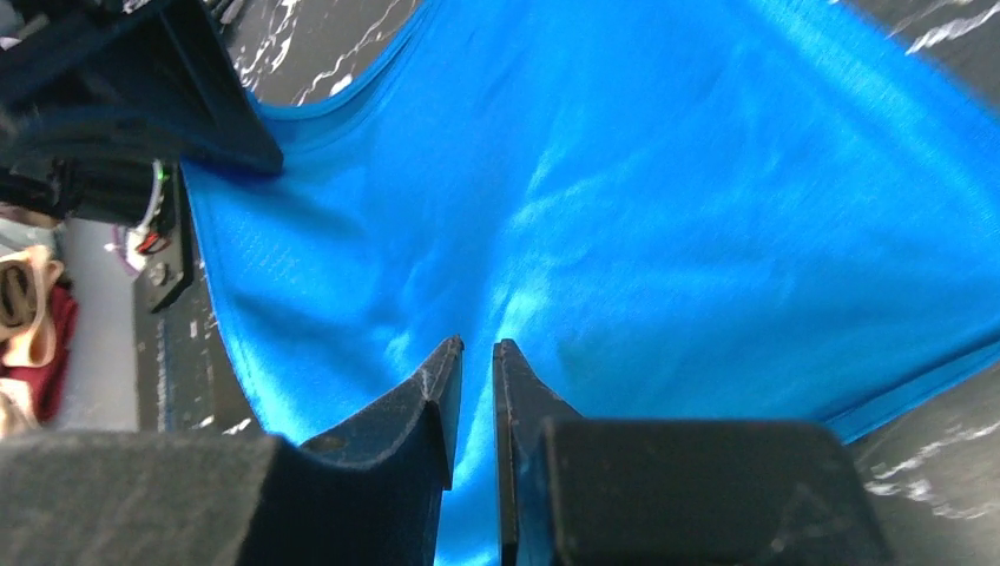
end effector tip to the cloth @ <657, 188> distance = 81 mm
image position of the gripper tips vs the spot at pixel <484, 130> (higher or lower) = lower
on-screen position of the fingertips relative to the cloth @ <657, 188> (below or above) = below
